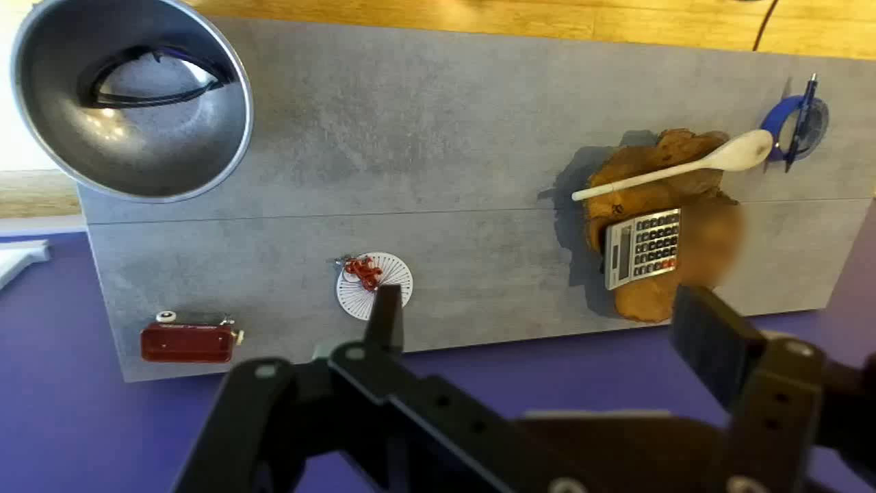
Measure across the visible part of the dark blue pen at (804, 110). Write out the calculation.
Physical span ≈ 14.5 cm
Edges: (787, 171), (816, 73)
Span in the image = sqrt((816 - 787)^2 + (171 - 73)^2) = 102 px
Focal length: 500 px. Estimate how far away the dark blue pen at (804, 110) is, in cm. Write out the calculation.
Distance = focal length * physical span / span in the image = 500 * 14.5 / 102 = 71.1 cm
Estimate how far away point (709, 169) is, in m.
0.71
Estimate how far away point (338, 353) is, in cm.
11.6
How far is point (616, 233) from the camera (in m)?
0.71
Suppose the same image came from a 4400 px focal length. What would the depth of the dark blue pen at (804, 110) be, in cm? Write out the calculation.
Distance = focal length * physical span / span in the image = 4400 * 14.5 / 102 = 625.5 cm
